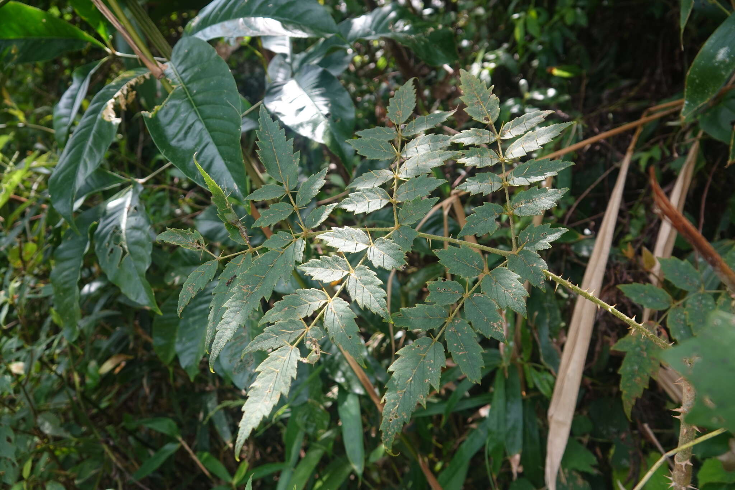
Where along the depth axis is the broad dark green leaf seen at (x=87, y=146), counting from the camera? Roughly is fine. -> I'd say 58 cm.
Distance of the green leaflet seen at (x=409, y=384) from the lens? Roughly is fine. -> It's about 39 cm away.
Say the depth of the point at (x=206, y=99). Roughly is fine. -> 54 cm from the camera.
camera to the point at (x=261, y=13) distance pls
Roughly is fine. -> The depth is 60 cm.
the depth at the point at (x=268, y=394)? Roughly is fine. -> 38 cm.
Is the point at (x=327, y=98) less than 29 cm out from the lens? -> No
